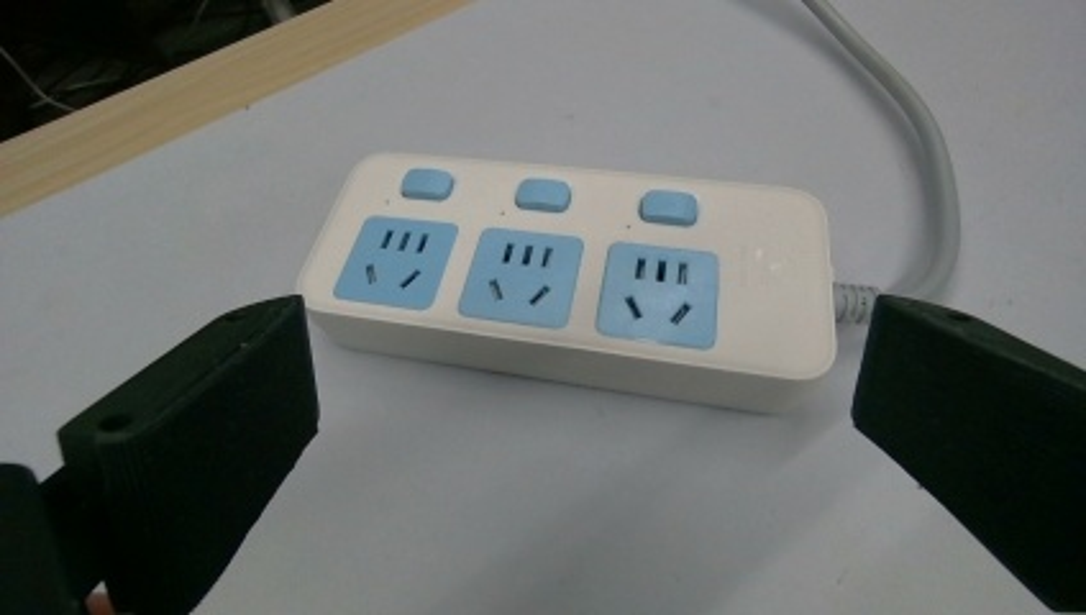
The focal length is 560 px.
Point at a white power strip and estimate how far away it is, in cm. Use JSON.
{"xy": [577, 280], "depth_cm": 17.2}
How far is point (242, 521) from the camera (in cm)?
7.2
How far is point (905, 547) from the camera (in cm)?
15.3
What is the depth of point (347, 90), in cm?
27.9
